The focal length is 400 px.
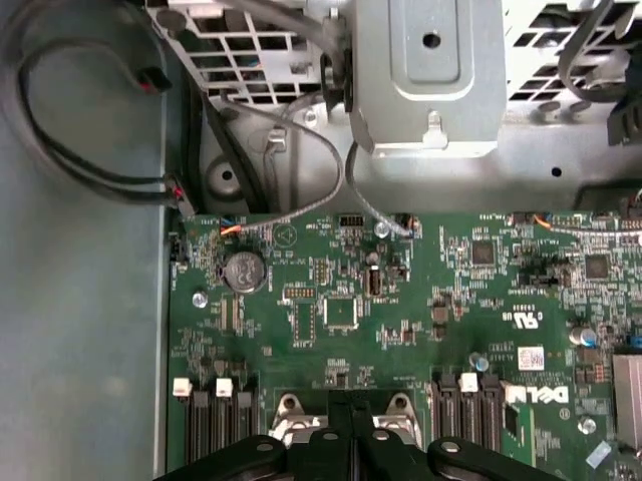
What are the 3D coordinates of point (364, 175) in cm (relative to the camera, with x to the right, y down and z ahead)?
(2.5, -3.9, 22.3)

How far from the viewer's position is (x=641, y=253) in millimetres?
202

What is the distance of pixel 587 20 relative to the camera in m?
0.138

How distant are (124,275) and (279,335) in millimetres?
79

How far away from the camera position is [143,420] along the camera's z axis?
0.184 meters

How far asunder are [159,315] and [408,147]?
0.483ft

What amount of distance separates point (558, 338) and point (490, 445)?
64mm

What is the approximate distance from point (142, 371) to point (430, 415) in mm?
142

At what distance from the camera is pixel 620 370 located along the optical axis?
19.3 cm

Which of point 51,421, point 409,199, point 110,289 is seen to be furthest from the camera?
point 409,199

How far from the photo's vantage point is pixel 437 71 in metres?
0.127

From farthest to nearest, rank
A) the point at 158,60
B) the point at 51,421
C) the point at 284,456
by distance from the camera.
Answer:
the point at 158,60 → the point at 51,421 → the point at 284,456

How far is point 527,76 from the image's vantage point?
0.189m

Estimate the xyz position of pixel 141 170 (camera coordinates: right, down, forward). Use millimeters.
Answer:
(-81, -34, 181)

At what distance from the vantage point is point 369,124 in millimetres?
127

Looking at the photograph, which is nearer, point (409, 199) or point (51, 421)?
point (51, 421)

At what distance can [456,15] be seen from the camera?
0.422 feet

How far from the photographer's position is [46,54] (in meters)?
0.111

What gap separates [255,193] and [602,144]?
197 mm

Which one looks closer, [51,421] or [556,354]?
[51,421]

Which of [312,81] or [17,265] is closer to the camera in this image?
[17,265]

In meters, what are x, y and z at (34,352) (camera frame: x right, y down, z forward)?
(-0.084, 0.031, 0.115)

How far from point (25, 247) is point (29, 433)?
53 millimetres
